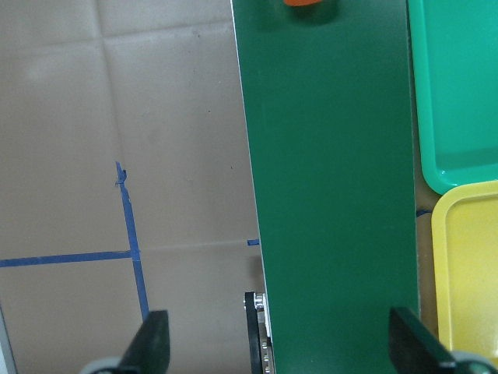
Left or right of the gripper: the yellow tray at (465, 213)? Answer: right
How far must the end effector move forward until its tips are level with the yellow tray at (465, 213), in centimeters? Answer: 24.0 centimeters
